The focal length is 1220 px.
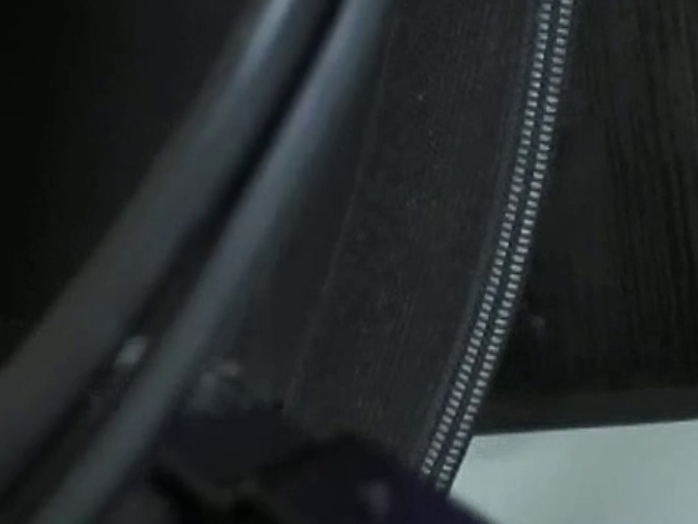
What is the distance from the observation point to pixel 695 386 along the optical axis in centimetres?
139.4

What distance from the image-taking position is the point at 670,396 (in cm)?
136.9

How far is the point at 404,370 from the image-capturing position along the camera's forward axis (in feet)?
1.45

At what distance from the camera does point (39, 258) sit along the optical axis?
3.084ft

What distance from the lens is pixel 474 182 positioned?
0.41 meters

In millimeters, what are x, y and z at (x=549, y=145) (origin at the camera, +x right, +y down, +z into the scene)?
(63, -37, 384)

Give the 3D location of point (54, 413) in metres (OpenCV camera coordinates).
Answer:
(-0.023, 0.012, 0.099)

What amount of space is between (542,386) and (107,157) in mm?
696

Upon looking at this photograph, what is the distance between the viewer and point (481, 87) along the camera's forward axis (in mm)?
409

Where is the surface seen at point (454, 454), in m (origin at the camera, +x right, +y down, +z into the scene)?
(0.035, 0.062, 0.406)

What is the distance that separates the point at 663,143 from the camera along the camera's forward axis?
133.9cm

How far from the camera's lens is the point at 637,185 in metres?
1.36

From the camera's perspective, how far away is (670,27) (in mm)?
1305
